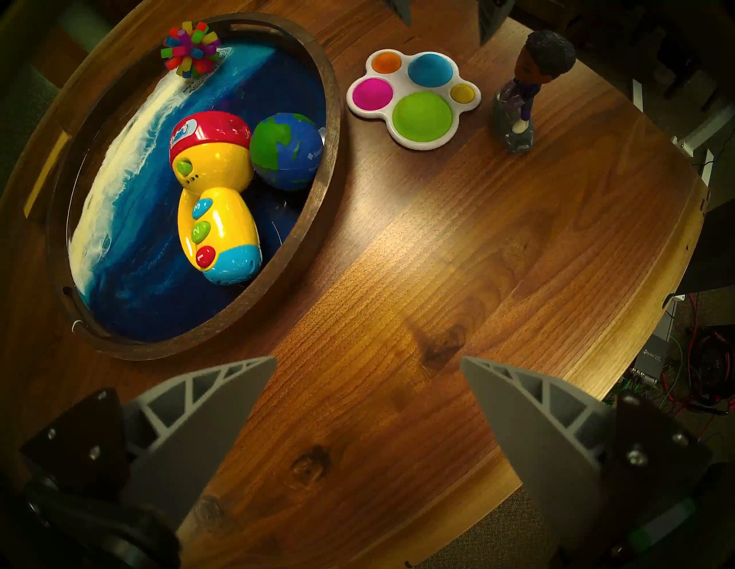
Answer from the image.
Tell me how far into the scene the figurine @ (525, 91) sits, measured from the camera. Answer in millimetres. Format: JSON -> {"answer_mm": 212}
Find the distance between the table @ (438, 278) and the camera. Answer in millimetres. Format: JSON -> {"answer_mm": 255}
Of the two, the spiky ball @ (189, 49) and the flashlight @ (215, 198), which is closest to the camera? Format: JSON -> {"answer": "flashlight"}
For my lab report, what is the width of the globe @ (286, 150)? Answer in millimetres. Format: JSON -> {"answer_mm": 58}
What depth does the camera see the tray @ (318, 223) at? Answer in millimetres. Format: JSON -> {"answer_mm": 241}
